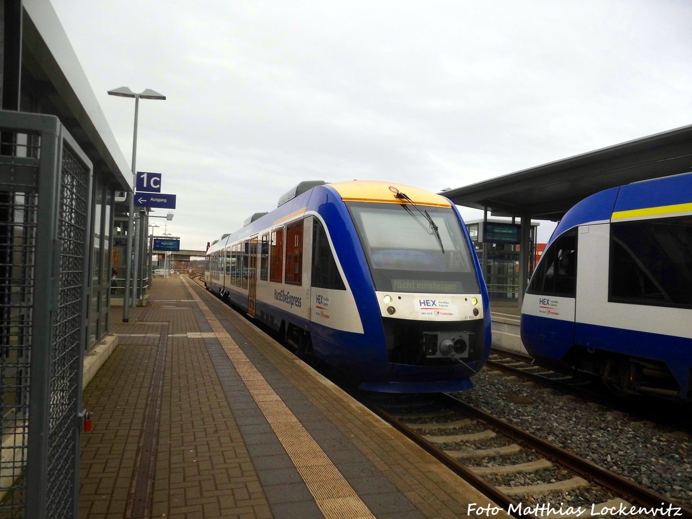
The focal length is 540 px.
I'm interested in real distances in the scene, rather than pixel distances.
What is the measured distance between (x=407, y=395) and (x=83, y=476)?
472 cm

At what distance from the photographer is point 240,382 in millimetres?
7152

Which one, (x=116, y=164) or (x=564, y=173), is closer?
(x=116, y=164)

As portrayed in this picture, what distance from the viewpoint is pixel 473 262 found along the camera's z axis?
7340 millimetres

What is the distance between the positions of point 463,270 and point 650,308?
7.43 feet

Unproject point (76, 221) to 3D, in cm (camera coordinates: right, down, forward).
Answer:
(-138, -19, 277)

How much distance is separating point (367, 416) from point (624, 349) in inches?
141

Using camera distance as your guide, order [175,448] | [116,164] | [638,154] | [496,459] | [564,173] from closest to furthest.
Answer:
[175,448], [496,459], [116,164], [638,154], [564,173]

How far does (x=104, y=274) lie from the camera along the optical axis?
9.21 metres

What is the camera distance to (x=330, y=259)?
7.33 metres

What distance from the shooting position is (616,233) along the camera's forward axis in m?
7.20

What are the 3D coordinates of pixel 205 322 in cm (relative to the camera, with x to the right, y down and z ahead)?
(-377, 169, 1448)

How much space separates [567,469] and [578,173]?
26.9ft

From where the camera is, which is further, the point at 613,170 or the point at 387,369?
the point at 613,170

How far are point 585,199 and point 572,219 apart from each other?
34cm

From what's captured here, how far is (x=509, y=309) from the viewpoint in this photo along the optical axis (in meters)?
17.9

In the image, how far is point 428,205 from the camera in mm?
7781

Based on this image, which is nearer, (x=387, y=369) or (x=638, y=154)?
(x=387, y=369)

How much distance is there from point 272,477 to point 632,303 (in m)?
5.12

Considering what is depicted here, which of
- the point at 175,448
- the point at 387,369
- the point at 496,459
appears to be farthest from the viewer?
the point at 387,369

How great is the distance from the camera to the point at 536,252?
2303cm

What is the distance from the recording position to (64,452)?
272cm

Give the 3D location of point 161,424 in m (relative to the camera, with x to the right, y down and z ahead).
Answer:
(-1.81, 1.62, 5.30)
